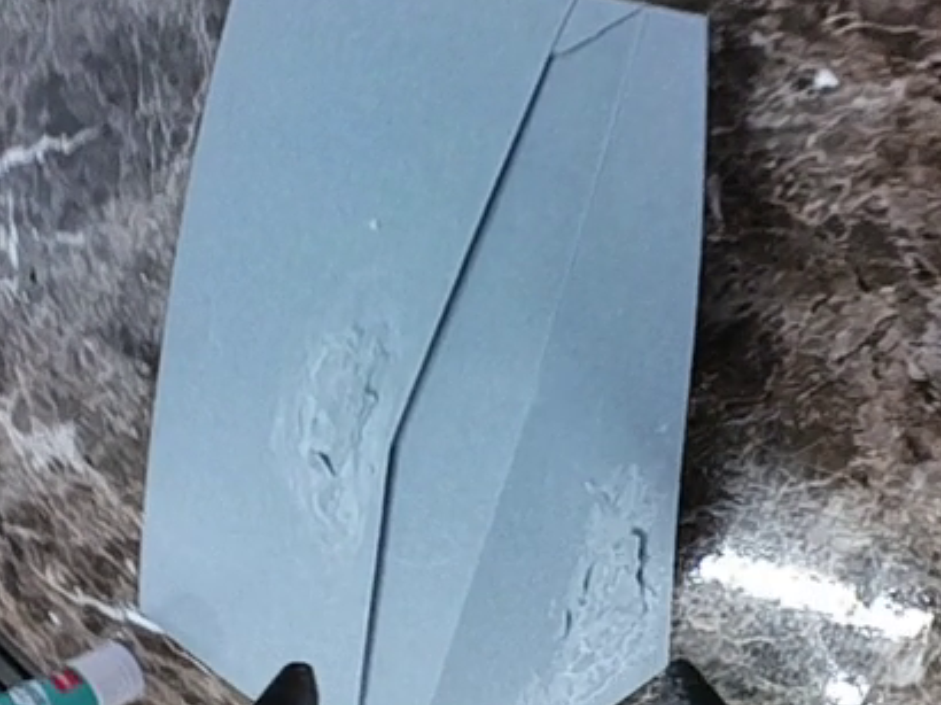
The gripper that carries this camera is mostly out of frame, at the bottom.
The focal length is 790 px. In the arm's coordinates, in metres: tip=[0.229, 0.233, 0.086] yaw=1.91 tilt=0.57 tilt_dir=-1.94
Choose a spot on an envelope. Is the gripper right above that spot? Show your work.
Envelope: pixel (416, 448)
Spot straight below the gripper: (630, 531)
Offset right in the picture: about -0.053 m
Offset up in the picture: about 0.010 m
Picture right, in the arm's axes = (cos(yaw), sin(yaw)) = (cos(1.91), sin(1.91)) = (-0.333, 0.943)
Picture up, in the arm's axes = (-sin(yaw), cos(yaw)) = (-0.943, -0.333)
Move = offset right * picture right + offset up * picture up = -0.053 * (-0.333, 0.943) + 0.010 * (-0.943, -0.333) = (0.008, -0.053) m
Goal = tip + move = (0.229, 0.233) + (0.008, -0.053) = (0.237, 0.180) m
Distance to move = sqrt(0.008^2 + (-0.053)^2) = 0.054 m
Lined up (within 0.02 m)? 0.054 >= 0.02, so no
